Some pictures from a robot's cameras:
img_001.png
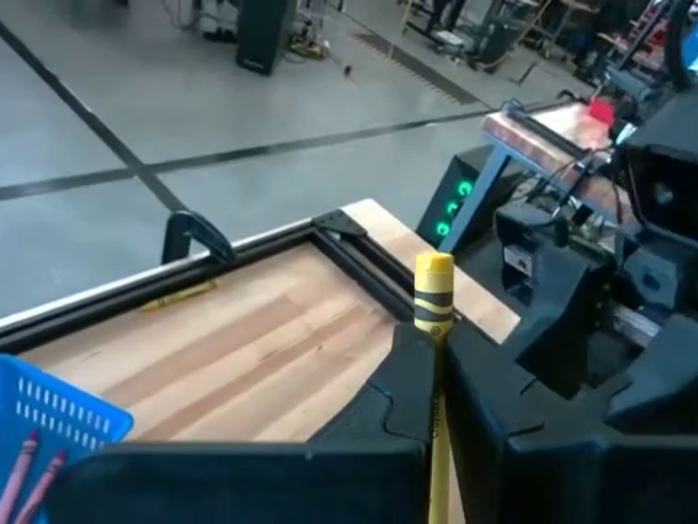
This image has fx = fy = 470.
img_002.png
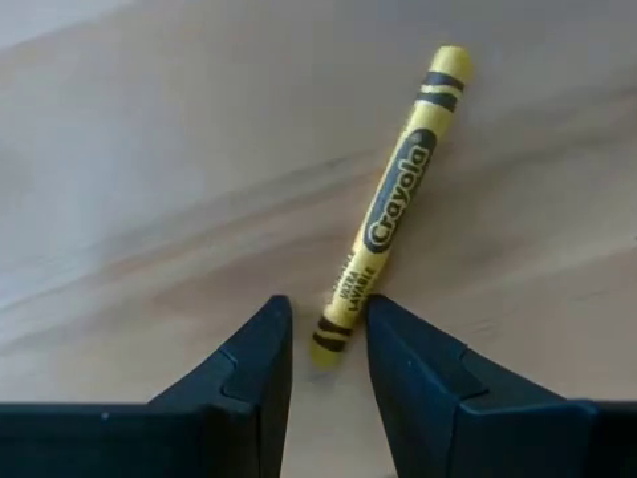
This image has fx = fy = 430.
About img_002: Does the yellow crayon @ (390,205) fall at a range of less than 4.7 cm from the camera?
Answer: no
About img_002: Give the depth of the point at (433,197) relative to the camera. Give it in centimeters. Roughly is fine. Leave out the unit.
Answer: 10
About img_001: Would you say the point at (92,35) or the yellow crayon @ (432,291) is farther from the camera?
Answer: point at (92,35)
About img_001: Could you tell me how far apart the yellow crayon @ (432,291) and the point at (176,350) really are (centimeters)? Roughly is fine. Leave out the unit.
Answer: 43
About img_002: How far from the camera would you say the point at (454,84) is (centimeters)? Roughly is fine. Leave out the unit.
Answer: 10
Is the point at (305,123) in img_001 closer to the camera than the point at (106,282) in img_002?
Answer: no
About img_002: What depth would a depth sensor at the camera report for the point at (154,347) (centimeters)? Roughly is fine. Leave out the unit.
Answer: 11
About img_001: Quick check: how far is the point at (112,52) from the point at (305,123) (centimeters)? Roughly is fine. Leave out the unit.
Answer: 118
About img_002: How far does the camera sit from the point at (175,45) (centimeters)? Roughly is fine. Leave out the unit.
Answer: 9
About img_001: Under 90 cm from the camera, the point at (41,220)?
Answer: no
